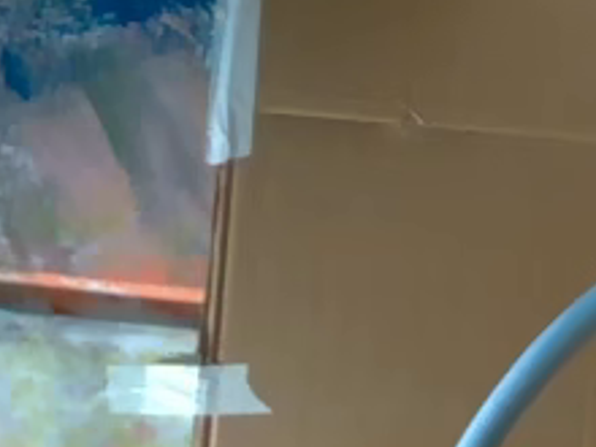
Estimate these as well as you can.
Query: Give me the depth of the surface at (23, 17). (in millimetres) Leave out the unit.
Result: 919
Query: the depth at the surface at (551, 285) in millimetres? Leave out the unit.
Result: 847
Query: I want to know how far the surface at (470, 375) is from the surface at (66, 423). (in millimetres) Leave out the unit.
Result: 402
